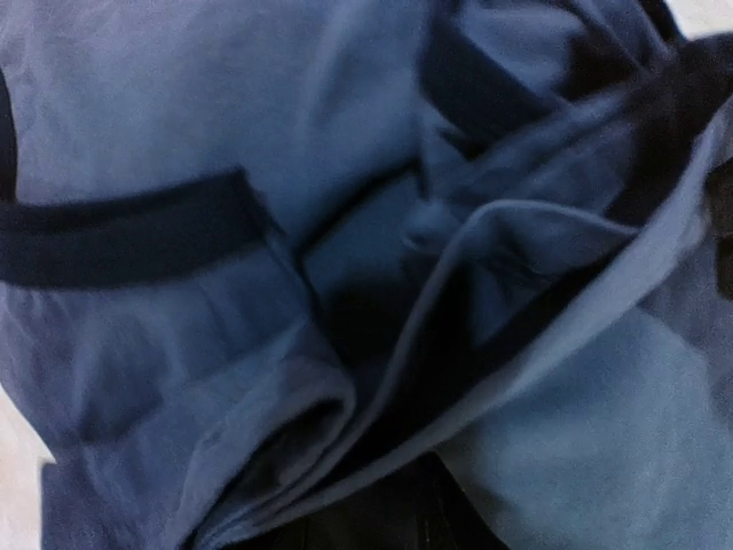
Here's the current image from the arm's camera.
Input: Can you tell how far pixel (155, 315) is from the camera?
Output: 9 cm
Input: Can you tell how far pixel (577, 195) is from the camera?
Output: 9 cm
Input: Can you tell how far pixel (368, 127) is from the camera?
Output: 10 cm
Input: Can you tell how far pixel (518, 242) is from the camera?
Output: 9 cm
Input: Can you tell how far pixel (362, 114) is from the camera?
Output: 10 cm
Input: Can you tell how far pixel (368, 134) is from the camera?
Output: 10 cm
